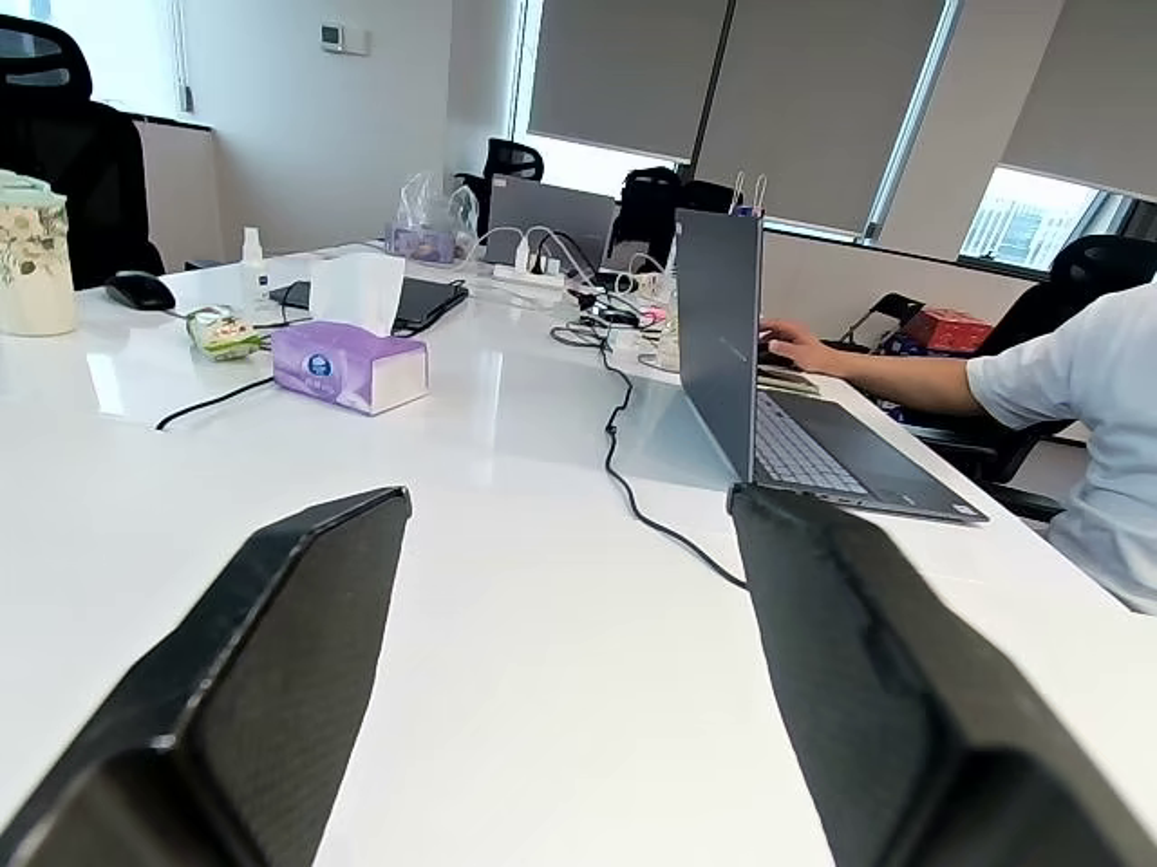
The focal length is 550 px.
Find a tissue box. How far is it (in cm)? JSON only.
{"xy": [335, 362], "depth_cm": 52.4}
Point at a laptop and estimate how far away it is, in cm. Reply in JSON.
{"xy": [798, 443], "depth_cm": 65.6}
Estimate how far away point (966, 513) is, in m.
0.561
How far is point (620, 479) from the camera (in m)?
0.496
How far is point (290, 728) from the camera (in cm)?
6.4
